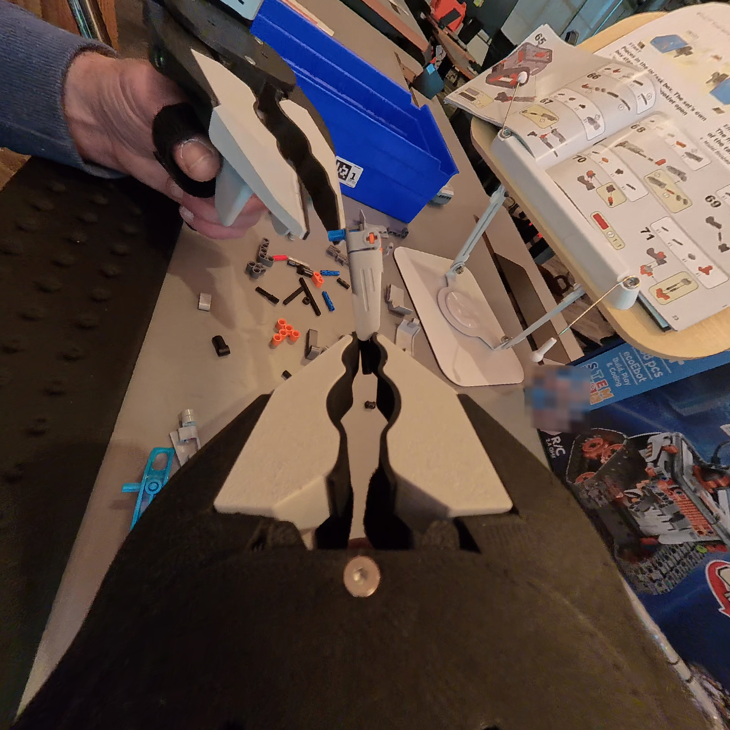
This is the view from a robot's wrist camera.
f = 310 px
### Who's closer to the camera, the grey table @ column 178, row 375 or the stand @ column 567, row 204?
It's the grey table.

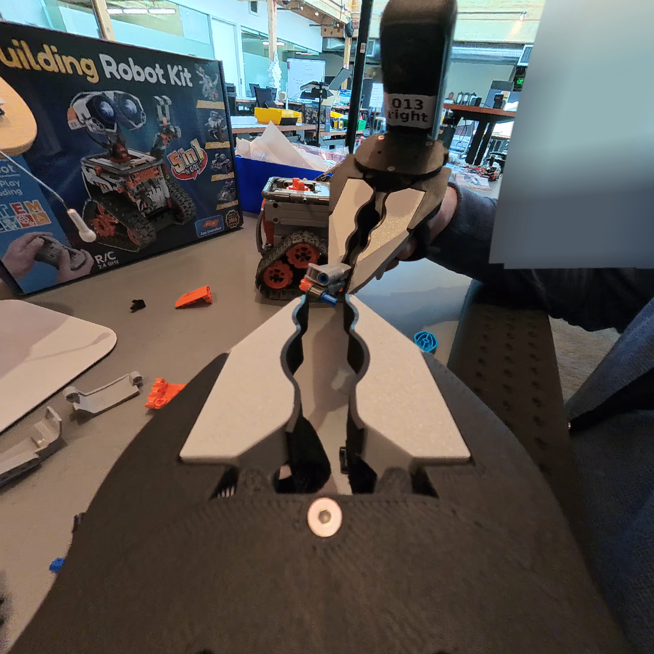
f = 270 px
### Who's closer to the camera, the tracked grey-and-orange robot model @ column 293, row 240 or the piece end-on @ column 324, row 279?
It's the piece end-on.

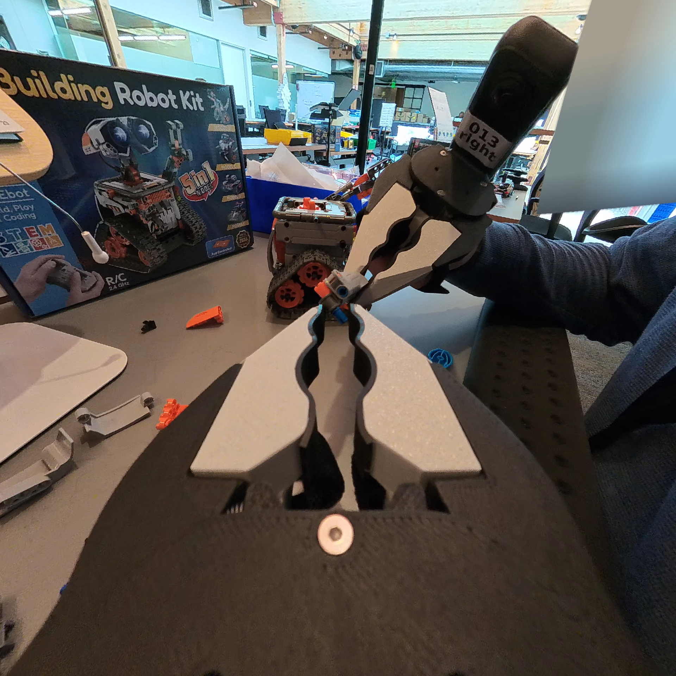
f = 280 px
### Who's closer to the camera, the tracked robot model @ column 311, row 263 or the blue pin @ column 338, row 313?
It's the blue pin.

